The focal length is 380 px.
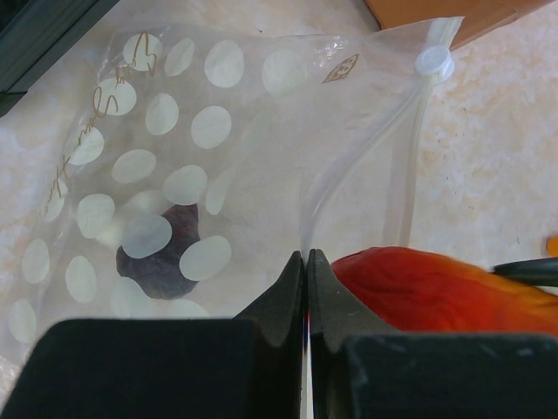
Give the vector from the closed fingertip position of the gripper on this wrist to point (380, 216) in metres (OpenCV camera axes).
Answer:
(0.090, -0.012, 0.223)

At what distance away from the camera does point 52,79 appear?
0.974 feet

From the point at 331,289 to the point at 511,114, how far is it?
43.1cm

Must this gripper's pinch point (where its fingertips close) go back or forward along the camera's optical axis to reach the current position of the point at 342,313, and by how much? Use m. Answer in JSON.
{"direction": "back", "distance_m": 0.063}

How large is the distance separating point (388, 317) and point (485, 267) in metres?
0.332

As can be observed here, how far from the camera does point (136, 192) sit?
0.293 metres

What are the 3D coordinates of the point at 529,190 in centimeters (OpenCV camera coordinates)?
(29.9, -2.2, 42.4)

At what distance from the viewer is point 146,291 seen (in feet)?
0.935

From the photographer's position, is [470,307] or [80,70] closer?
[470,307]

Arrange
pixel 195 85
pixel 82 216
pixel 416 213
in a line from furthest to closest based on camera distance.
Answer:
pixel 416 213, pixel 195 85, pixel 82 216

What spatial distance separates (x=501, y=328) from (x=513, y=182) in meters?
0.372

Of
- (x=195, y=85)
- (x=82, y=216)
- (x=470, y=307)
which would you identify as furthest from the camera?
(x=195, y=85)

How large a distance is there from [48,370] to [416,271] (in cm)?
12.6

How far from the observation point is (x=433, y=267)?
0.135 m

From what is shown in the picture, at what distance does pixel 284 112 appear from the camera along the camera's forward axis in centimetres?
33.5

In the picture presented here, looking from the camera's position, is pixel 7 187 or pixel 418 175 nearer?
pixel 7 187

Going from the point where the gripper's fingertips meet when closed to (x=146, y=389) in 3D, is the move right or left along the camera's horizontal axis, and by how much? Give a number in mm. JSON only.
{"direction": "left", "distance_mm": 23}

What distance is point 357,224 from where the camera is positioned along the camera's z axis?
0.365 meters

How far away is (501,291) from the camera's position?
12.0cm

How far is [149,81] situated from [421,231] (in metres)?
0.290

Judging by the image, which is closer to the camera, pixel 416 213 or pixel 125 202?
pixel 125 202

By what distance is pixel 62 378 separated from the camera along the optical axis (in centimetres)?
3.2

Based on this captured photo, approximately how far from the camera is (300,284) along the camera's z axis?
108 mm

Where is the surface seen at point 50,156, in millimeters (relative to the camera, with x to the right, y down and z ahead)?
(-171, -40, 295)

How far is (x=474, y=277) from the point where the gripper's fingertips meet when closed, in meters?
0.061

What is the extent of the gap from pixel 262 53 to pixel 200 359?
1.124 feet

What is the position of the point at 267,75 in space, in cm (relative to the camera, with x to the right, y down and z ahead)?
(-1.0, -12.0, 33.8)
